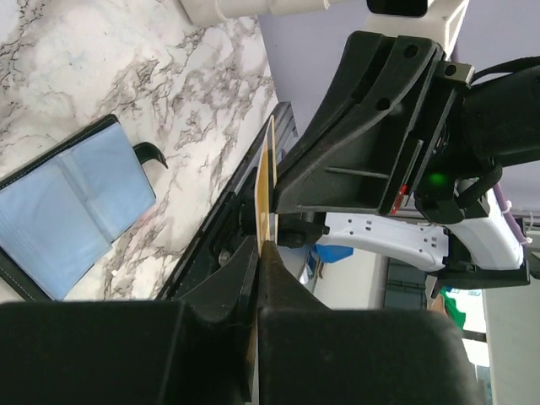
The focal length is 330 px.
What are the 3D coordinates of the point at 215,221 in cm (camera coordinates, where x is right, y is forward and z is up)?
(-8.5, 49.8, -2.2)

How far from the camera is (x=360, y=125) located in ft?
0.567

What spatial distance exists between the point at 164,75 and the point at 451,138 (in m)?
0.310

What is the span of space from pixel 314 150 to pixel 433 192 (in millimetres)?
171

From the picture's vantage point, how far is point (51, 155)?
0.264 meters

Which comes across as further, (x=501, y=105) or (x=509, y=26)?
(x=509, y=26)

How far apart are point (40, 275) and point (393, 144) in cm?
27.3

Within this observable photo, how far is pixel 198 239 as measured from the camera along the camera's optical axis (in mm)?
467

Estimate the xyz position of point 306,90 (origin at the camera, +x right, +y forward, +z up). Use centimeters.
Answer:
(7.3, 69.9, 24.6)

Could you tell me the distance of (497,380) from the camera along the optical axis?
2076 mm

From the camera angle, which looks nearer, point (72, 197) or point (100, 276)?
point (72, 197)

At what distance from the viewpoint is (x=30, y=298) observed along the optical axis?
9.95 inches

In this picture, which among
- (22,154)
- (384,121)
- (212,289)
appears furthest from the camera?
(22,154)

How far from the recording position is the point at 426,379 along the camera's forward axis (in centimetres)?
2.9

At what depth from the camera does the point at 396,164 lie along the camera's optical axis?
19.6cm

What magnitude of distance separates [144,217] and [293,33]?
0.454 meters

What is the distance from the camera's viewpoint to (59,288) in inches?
10.57

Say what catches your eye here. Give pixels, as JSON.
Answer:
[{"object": "card", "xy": [267, 190]}]
